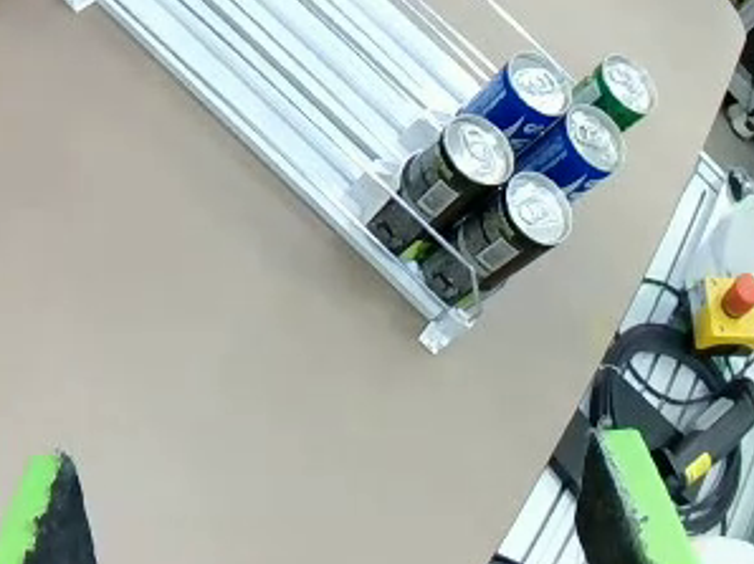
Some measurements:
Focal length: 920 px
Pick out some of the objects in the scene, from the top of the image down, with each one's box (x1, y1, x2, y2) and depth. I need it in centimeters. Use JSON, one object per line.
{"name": "green soda can", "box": [572, 56, 658, 132], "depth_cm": 62.9}
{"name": "black soda can", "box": [367, 114, 514, 255], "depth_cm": 56.4}
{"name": "black soda can", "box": [420, 172, 572, 306], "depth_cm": 56.3}

